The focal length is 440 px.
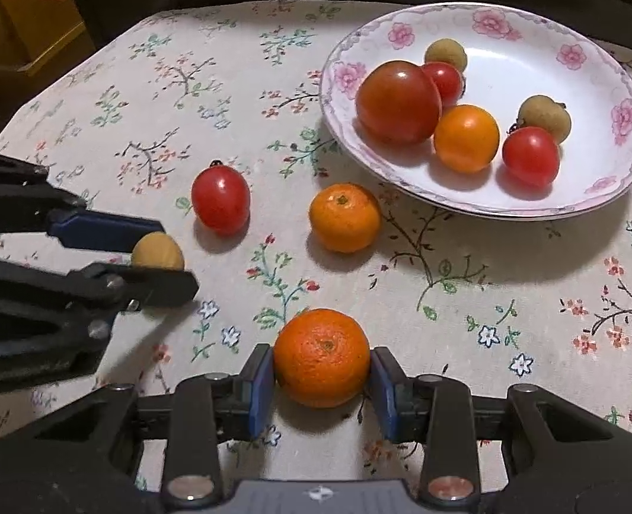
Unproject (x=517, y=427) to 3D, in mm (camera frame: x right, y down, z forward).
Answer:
(39, 33, 75)

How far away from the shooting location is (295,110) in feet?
0.876

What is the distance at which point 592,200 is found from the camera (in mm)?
159

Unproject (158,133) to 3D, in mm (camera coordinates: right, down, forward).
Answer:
(-106, -82, 276)

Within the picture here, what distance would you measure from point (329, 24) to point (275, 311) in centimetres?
24.4

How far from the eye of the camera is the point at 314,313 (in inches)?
5.89

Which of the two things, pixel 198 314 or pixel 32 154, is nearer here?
pixel 198 314

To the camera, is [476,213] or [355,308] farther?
[355,308]

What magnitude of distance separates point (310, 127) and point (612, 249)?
181 mm

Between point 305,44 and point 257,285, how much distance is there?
7.97 inches

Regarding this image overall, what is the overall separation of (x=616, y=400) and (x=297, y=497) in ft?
0.521

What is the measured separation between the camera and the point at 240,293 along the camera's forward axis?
20.3cm

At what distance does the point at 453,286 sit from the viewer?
18.7cm

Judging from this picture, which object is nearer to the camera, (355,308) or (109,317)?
(109,317)

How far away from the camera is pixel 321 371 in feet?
0.444

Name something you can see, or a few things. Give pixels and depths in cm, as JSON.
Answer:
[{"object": "plate", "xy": [488, 210], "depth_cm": 16.4}]

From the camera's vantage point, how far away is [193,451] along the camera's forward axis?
66 millimetres

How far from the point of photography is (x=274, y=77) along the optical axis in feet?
0.952
